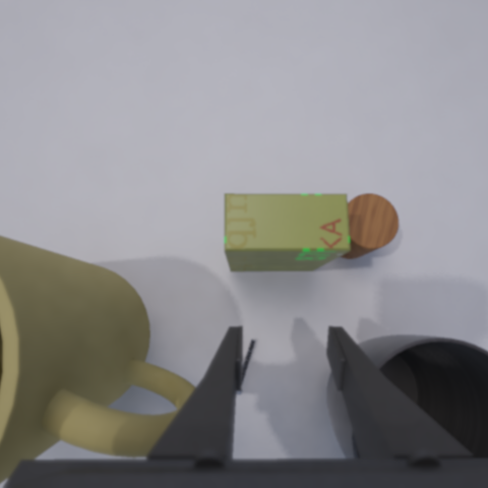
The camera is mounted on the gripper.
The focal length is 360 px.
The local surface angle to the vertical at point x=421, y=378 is 15 deg.
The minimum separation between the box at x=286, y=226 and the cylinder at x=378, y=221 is 0.8 cm.
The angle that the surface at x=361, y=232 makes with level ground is 0 deg.
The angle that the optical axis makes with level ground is 80 deg.
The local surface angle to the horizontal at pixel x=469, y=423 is 84 deg.
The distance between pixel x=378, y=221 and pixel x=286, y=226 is 5.7 cm.
